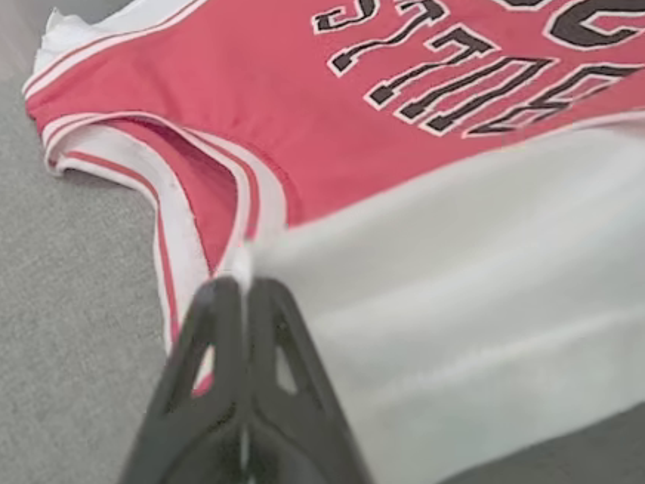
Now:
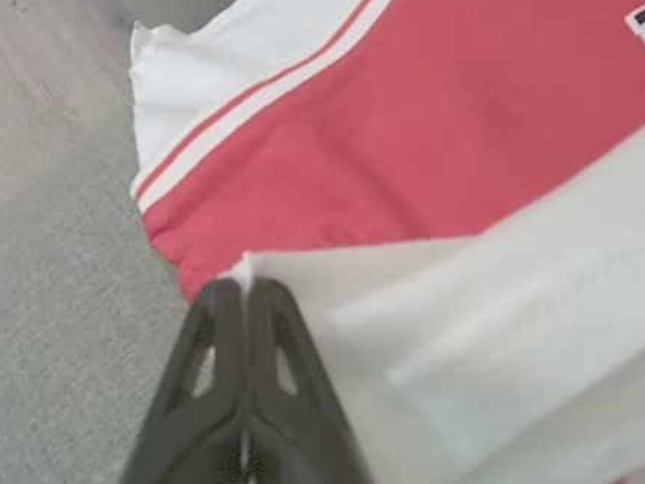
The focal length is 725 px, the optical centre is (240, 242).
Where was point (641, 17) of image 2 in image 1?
[317, 17]
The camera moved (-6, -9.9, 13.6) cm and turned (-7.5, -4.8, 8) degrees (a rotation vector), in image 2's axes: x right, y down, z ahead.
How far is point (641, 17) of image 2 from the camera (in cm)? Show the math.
Same point in image 1: (317, 17)
Lens distortion: small
Corrected for the turn = (317, 17) rotated by (7.5, 4.8, -8) degrees = (344, -109)
Disparity in x = 344 - 641 = -297 px
Pixels from centre = 344 - 240 = 104 px
Depth = (focal length * move right - pixels from centre * move ahead) / disparity = (725 * (-6) - 104 * 13.6) / (-297) = (-4350 - 1414.4) / (-297) = -5764.4 / (-297) = 19.4 cm
